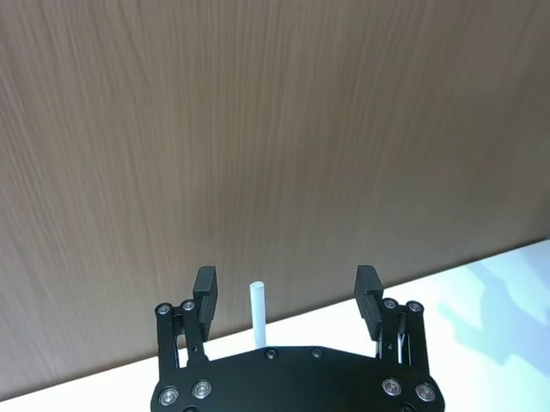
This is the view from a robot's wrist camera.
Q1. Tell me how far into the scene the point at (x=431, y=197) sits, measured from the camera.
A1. 0.408 metres or so.

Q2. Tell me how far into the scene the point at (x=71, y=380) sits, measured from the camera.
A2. 0.344 metres or so.

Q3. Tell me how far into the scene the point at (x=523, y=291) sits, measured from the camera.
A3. 0.513 metres or so.

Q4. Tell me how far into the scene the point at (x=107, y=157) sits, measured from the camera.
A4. 0.228 metres or so.

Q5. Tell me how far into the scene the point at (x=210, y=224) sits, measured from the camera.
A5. 0.298 metres or so.

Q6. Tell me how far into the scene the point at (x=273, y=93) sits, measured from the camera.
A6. 0.250 metres or so.

